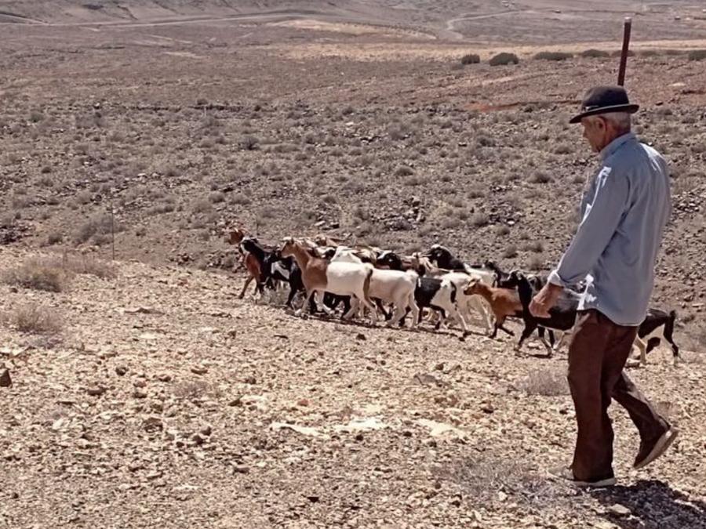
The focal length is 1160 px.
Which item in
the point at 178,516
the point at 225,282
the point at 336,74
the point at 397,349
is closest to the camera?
the point at 178,516

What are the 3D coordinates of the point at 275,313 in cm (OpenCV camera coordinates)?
(-98, 62, 1466)

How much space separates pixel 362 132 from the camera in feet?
109

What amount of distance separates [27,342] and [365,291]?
644 cm

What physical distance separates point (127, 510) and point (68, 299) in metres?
7.28

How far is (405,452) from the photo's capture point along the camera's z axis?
693 cm

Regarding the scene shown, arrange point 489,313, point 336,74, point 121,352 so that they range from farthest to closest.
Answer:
point 336,74 > point 489,313 > point 121,352

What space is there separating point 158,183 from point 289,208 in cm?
411

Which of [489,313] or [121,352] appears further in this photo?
[489,313]

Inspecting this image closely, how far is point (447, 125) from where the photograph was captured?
109ft

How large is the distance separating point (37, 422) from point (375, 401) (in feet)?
7.78

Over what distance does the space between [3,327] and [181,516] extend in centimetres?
483

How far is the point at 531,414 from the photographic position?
8.42m

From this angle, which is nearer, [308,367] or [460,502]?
[460,502]

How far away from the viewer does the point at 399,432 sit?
24.0 feet

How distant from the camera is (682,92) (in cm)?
3565

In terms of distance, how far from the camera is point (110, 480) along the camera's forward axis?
632 centimetres

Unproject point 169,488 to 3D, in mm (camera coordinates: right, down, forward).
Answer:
(-992, 1210, 6234)

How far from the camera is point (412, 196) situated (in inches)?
1001

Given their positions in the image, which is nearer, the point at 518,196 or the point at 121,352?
the point at 121,352

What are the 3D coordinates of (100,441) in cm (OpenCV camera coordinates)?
(-151, 106, 690)

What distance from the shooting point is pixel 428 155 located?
96.0 feet

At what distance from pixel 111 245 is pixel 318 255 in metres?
8.25
